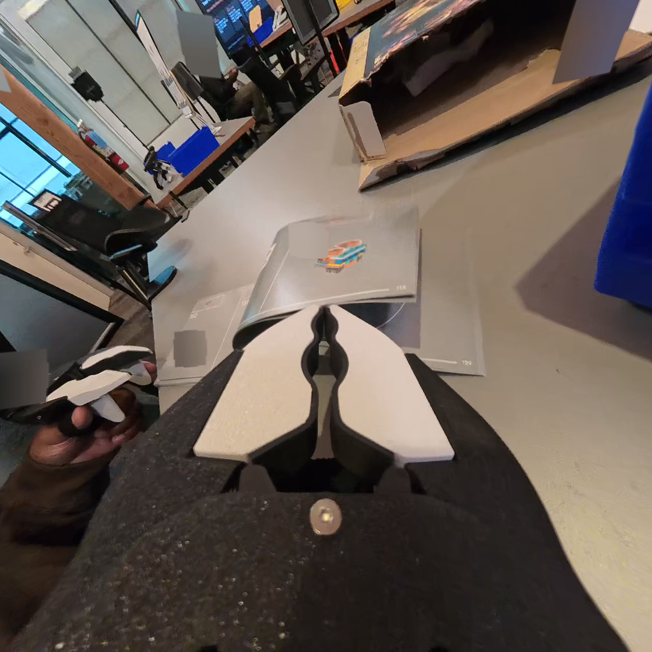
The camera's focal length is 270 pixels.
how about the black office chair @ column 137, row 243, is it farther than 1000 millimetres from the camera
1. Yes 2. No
2
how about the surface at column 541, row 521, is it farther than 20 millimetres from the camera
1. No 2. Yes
2
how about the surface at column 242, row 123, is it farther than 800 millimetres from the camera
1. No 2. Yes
2
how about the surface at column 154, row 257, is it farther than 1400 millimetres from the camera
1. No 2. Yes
1
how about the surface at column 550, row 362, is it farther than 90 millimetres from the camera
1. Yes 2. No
1
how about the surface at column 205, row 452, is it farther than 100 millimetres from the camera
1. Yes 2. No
2
